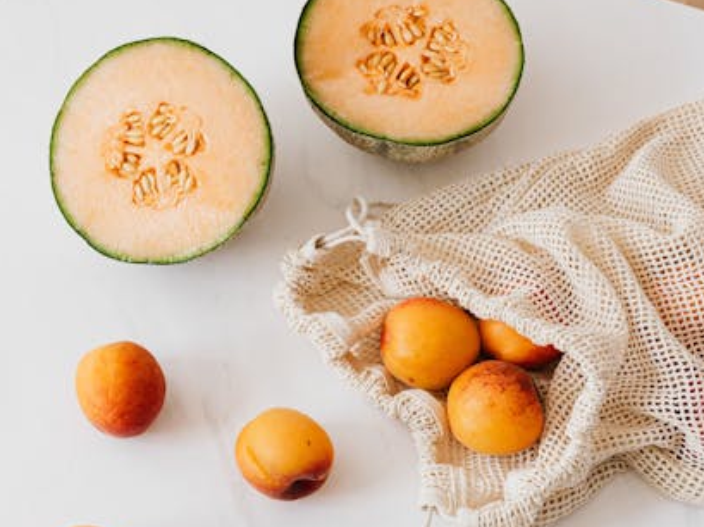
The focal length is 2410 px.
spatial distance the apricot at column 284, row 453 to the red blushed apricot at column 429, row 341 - 0.1 m
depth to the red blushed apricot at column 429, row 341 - 1.3 m
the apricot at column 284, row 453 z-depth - 1.3 m
